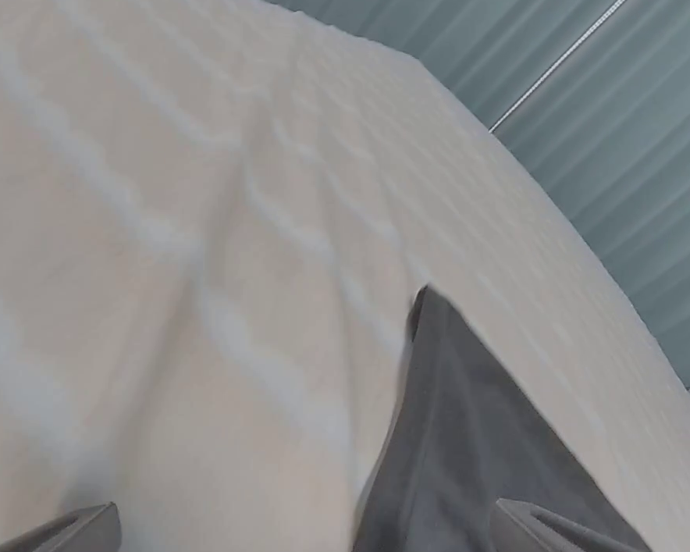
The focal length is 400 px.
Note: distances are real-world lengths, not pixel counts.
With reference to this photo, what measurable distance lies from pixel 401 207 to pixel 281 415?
0.218 m

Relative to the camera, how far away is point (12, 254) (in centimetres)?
10.5

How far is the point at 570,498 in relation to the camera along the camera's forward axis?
0.708 feet

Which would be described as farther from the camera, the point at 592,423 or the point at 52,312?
the point at 592,423

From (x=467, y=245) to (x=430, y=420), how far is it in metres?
0.224

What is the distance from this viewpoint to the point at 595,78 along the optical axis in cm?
113.4

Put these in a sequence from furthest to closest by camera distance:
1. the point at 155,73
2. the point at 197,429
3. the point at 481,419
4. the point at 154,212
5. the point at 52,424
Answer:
the point at 155,73, the point at 481,419, the point at 154,212, the point at 197,429, the point at 52,424

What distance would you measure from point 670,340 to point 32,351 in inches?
73.03

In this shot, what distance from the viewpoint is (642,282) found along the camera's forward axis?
4.300 ft

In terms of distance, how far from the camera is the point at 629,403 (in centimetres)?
45.6

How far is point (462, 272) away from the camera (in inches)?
12.28

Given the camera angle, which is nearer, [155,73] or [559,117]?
[155,73]

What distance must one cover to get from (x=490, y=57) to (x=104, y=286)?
1446 millimetres

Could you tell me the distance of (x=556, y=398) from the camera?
0.968ft

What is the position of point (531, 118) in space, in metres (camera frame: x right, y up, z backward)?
(0.621, 0.524, -1.260)

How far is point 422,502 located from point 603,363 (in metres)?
0.437

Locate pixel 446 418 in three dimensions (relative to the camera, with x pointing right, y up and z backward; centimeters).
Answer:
(4.7, -6.4, -17.6)

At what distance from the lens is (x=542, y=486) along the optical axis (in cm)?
20.1

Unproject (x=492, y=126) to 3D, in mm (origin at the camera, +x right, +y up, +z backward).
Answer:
(506, 511, -1325)

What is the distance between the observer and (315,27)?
1.951ft

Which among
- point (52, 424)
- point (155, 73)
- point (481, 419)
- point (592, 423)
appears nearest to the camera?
point (52, 424)

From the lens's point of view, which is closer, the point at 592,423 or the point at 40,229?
the point at 40,229

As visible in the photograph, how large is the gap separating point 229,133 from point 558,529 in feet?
0.765
